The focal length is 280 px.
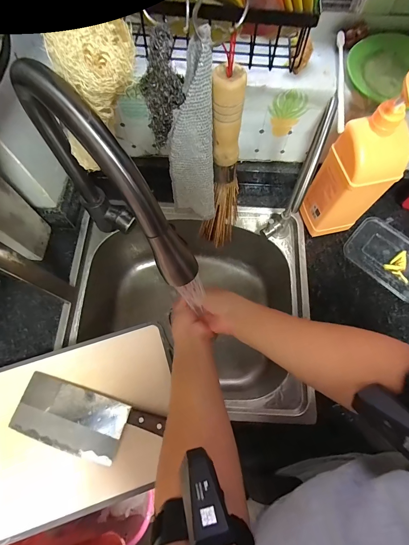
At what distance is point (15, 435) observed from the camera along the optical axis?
0.426 m

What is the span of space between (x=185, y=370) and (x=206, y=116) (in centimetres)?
30.3

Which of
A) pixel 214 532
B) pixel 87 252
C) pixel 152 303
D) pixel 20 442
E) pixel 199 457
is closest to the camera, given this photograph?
pixel 214 532

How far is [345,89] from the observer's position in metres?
0.420

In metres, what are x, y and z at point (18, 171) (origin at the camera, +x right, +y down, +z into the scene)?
(-0.290, -0.157, 0.439)

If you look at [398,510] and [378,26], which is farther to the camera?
[378,26]

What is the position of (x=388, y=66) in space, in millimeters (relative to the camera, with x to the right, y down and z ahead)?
(285, -319, 437)

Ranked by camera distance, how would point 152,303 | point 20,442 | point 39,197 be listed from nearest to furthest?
point 20,442 < point 39,197 < point 152,303

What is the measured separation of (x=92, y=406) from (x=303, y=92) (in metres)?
0.583

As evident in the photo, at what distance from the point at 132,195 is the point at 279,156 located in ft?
1.309

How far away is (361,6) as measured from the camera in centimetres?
43.1

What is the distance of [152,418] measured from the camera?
1.397ft

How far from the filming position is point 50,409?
44.0 centimetres

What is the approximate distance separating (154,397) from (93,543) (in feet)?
1.237

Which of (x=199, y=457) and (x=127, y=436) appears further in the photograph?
(x=127, y=436)

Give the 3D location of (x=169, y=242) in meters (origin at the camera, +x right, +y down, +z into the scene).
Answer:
(-0.040, -0.034, 0.319)

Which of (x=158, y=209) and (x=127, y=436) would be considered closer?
(x=158, y=209)

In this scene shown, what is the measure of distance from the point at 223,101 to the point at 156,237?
144 mm

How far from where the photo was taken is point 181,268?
1.161 ft

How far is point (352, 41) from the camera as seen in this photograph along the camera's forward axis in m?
0.436

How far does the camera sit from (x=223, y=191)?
35.2 cm

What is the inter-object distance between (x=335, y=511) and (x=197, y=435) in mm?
161

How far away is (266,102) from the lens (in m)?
0.450
